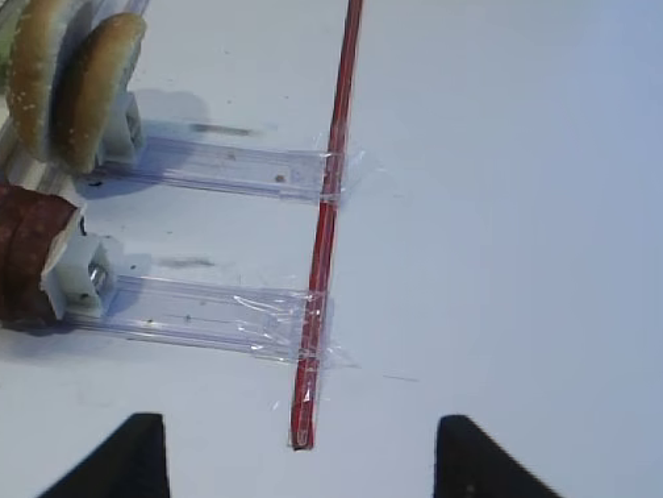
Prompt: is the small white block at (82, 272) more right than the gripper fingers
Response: No

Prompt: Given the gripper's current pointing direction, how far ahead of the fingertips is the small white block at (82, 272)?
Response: About 18.1 cm

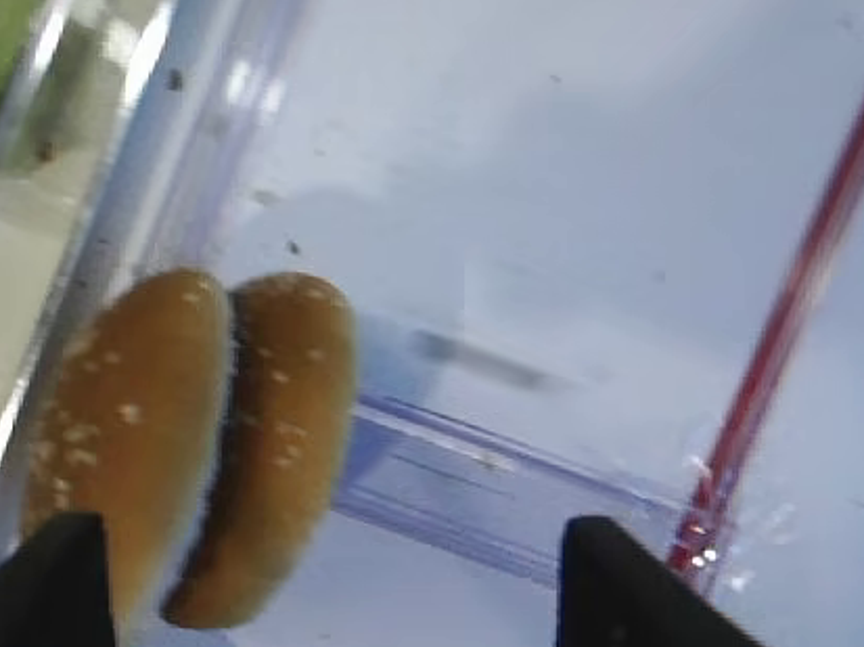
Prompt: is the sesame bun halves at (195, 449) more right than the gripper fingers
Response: No

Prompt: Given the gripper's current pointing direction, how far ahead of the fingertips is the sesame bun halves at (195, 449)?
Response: About 7.0 cm

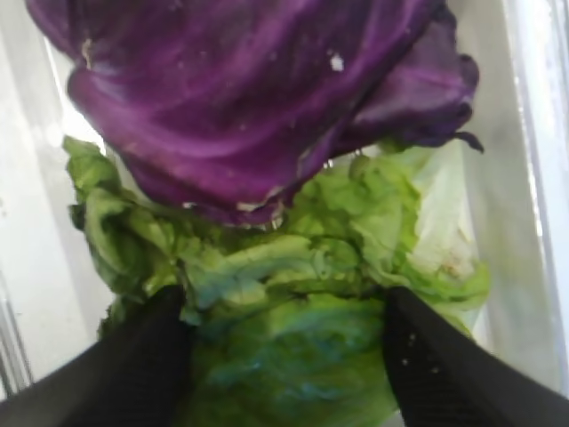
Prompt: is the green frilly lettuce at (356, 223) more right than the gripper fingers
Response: Yes

